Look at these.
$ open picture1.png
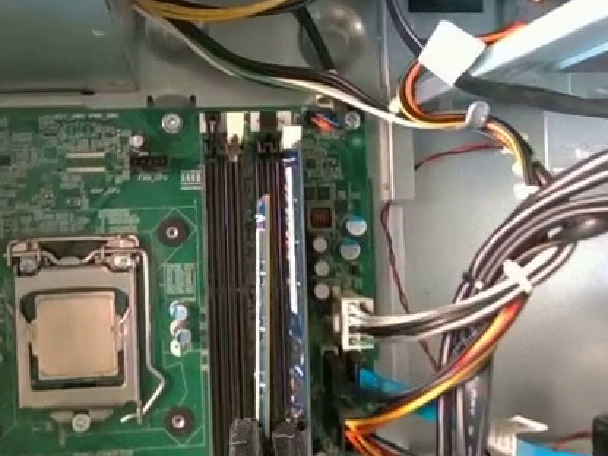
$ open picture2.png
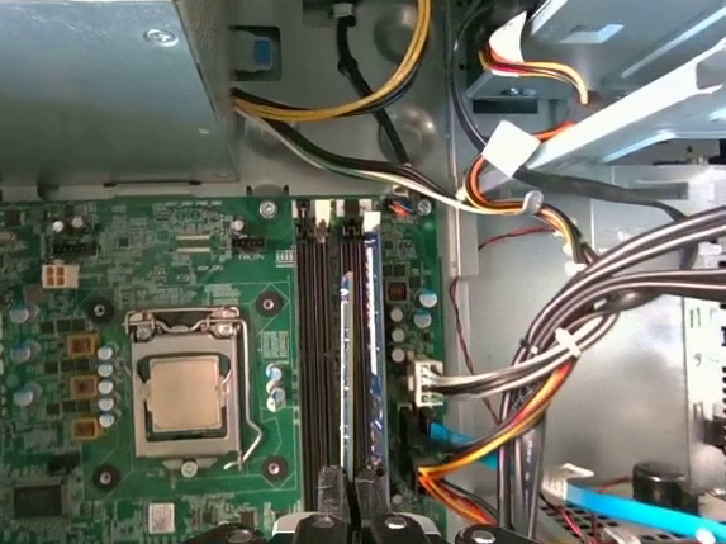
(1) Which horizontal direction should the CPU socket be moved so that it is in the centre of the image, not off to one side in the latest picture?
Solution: right
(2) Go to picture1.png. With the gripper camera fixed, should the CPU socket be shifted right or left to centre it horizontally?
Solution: right
